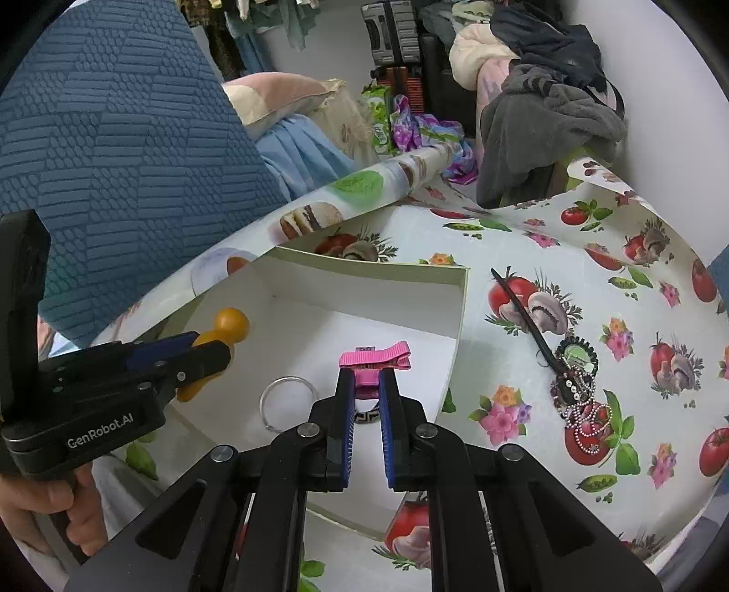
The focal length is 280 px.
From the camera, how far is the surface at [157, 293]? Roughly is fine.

~0.19 metres

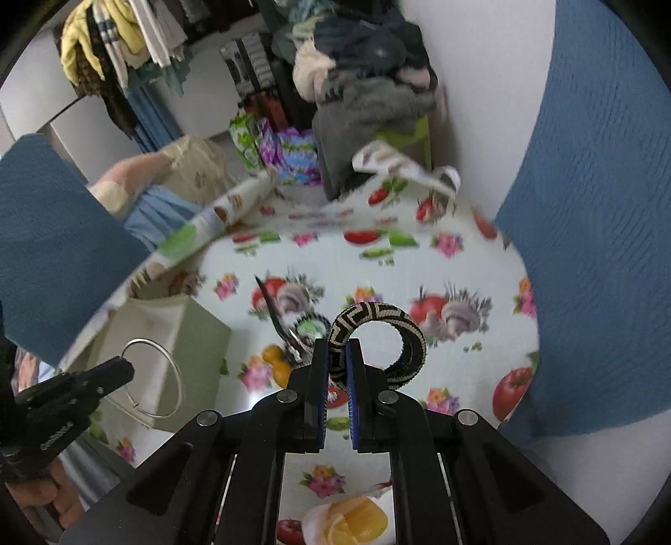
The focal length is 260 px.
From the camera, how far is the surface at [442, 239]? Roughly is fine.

~0.38 metres

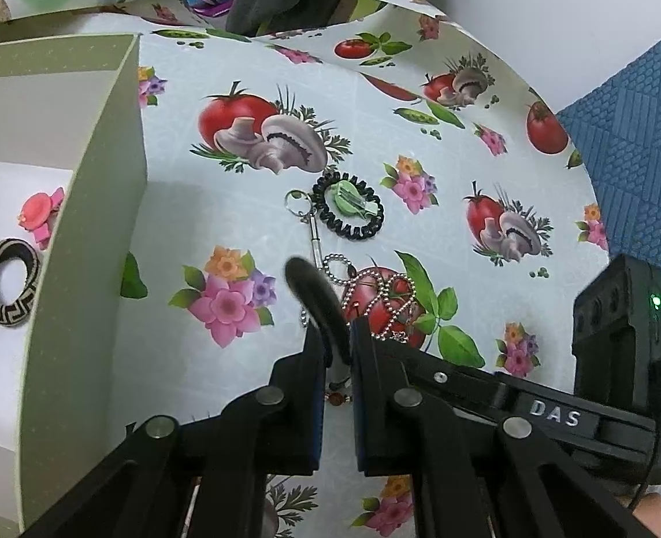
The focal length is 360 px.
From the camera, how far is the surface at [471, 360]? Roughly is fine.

~0.25 metres

